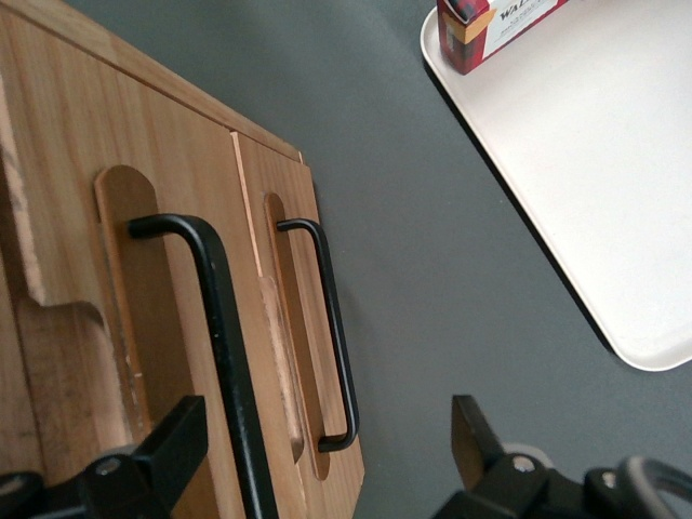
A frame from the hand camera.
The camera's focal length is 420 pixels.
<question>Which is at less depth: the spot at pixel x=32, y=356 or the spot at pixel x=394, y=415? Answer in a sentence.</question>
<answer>Of the spot at pixel x=394, y=415 and the spot at pixel x=32, y=356, the one nearer the lens is the spot at pixel x=32, y=356.</answer>
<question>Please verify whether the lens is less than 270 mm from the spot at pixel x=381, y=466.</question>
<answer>No.</answer>
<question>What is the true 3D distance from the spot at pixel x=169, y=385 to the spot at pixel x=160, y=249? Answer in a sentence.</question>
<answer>In the real scene, the spot at pixel x=169, y=385 and the spot at pixel x=160, y=249 are separated by 55 mm, point to point.</answer>
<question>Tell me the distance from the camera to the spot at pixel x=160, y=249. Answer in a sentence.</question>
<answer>In camera coordinates, the spot at pixel x=160, y=249 has a depth of 171 mm.</answer>
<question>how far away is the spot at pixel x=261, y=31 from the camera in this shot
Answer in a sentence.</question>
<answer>From the viewpoint of this photo, the spot at pixel x=261, y=31 is 424 mm away.</answer>
